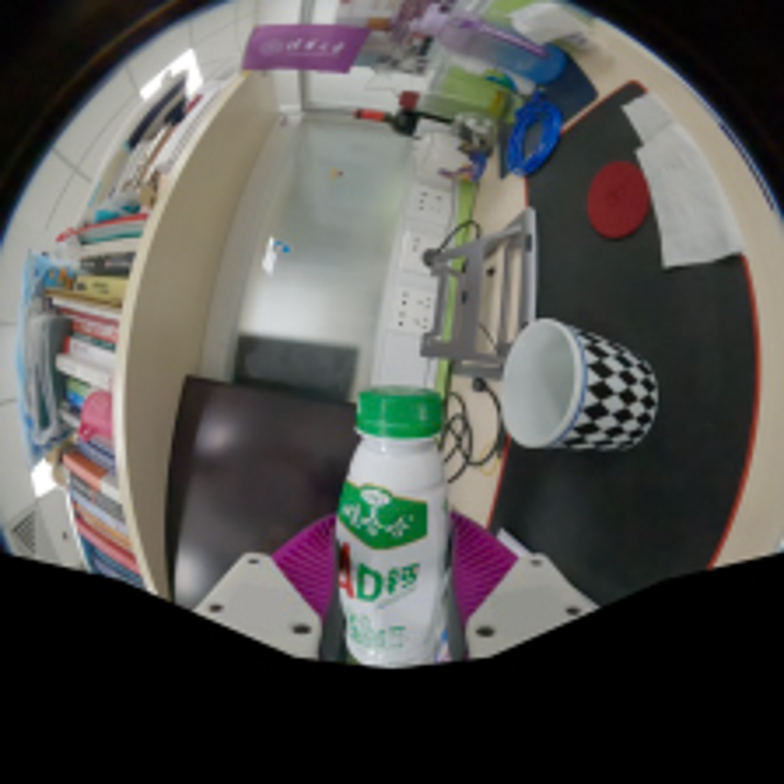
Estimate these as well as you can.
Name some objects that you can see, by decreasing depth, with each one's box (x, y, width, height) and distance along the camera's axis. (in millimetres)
white power strip: [371, 178, 87, 210], 526 mm
checkered cup: [500, 318, 158, 134], 191 mm

